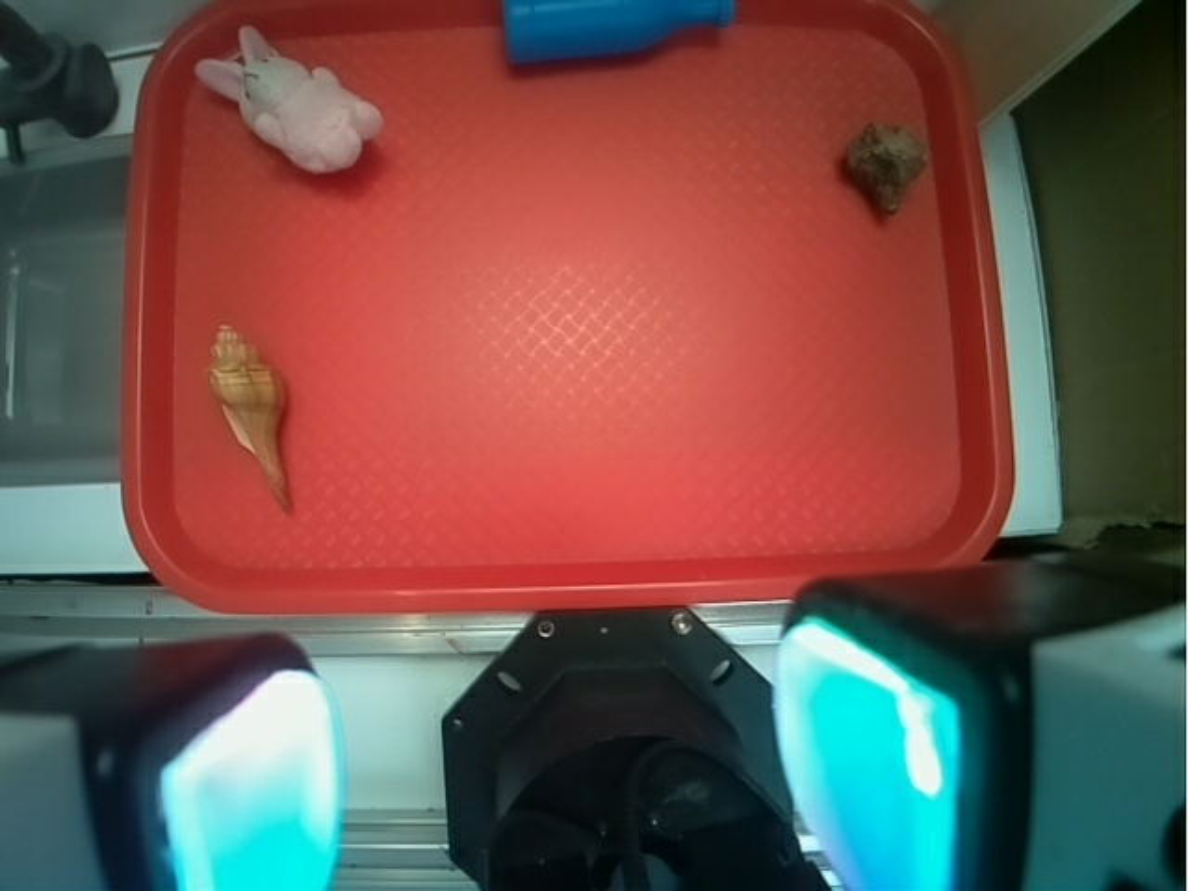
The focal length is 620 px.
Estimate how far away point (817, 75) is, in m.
0.300
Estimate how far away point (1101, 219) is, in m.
0.261
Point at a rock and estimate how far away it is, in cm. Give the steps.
Location: (890, 164)
Edge pixels: (863, 193), (903, 128)
Size in pixels = √((903 - 863)² + (193 - 128)²) = 76 px
Actual size ≈ 3.4 cm
Distance = focal length · actual size / size in pixels = 620 · 3.4 / 76 = 27.7 cm
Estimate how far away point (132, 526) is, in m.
0.274
